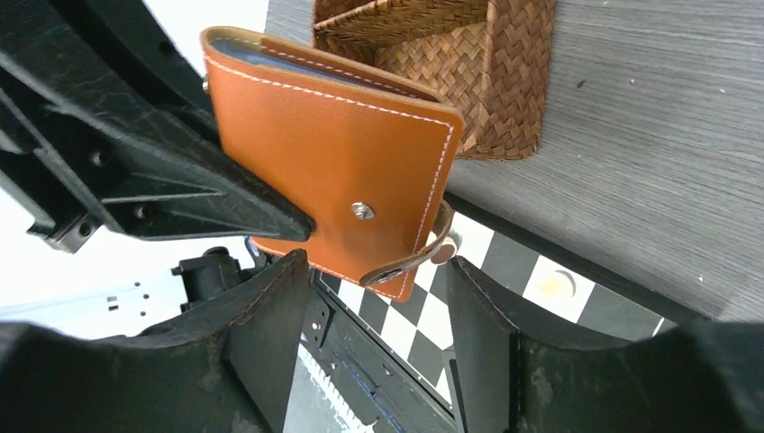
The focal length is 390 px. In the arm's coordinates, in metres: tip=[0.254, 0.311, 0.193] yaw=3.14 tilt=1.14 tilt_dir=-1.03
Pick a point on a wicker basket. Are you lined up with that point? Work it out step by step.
Wicker basket: pixel (465, 45)
Spot straight below the gripper: (395, 260)
Gap right in the picture: about -0.082 m (as if seen from straight overhead; perspective puts the point's pixel right of the landing spot)
Gap up in the picture: about 0.161 m
Picture right, in the arm's axes = (cos(yaw), sin(yaw)) = (cos(3.14), sin(3.14)) = (-1.000, 0.002)
Picture up, in the arm's axes = (-sin(yaw), cos(yaw)) = (-0.002, -1.000)
Move = gap right * picture right + gap up * picture up = -0.082 * (-1.000, 0.002) + 0.161 * (-0.002, -1.000) = (0.082, -0.161) m
Goal = tip + move = (0.254, 0.311) + (0.082, -0.161) = (0.336, 0.150) m
Length of the move = sqrt(0.082^2 + (-0.161)^2) = 0.181 m
Lined up (within 0.02 m)? 0.181 >= 0.02, so no
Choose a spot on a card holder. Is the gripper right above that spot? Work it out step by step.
Card holder: pixel (341, 131)
Spot straight below the gripper: (395, 260)
Gap right in the picture: about 0.018 m (as if seen from straight overhead; perspective puts the point's pixel left of the landing spot)
Gap up in the picture: about 0.042 m
Picture right, in the arm's axes = (cos(yaw), sin(yaw)) = (cos(3.14), sin(3.14)) = (-1.000, 0.002)
Picture up, in the arm's axes = (-sin(yaw), cos(yaw)) = (-0.002, -1.000)
Move = gap right * picture right + gap up * picture up = 0.018 * (-1.000, 0.002) + 0.042 * (-0.002, -1.000) = (-0.018, -0.042) m
Goal = tip + move = (0.254, 0.311) + (-0.018, -0.042) = (0.236, 0.269) m
Length of the move = sqrt((-0.018)^2 + (-0.042)^2) = 0.046 m
Lined up (within 0.02 m)? 0.046 >= 0.02, so no
